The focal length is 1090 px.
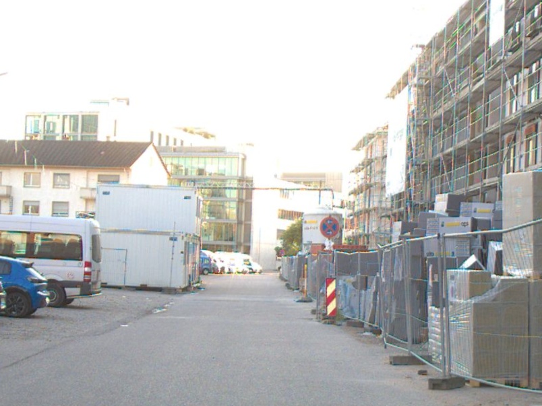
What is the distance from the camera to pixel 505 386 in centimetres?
1446

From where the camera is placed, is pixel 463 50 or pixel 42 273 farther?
pixel 463 50

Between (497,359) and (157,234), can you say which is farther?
(157,234)

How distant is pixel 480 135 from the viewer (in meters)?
44.7

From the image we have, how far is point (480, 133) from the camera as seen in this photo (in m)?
50.4

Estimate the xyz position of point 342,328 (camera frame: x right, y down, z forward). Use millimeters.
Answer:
(1781, 2971, 26785)

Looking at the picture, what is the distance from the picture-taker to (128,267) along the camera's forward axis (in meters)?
56.4

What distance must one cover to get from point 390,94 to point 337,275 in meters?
44.1

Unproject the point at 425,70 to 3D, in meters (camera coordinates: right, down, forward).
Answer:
(8.03, -6.53, 56.49)

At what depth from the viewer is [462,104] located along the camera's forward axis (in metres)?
50.7

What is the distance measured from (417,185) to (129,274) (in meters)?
16.0

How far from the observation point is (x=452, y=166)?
181 feet

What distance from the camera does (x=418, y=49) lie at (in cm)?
5535

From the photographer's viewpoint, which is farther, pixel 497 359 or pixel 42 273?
pixel 42 273

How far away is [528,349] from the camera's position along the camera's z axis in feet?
48.6

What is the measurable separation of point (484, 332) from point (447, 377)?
0.84 meters

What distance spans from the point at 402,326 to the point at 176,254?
125ft

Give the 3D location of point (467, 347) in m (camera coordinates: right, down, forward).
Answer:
(2.70, 1.89, 14.86)

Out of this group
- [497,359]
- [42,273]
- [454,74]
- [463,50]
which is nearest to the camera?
[497,359]

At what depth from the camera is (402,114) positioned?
67389mm

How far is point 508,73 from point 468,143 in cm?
480

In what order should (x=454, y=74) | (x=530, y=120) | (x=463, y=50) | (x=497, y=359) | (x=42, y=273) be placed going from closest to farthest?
(x=497, y=359), (x=42, y=273), (x=530, y=120), (x=463, y=50), (x=454, y=74)

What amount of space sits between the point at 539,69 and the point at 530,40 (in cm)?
228
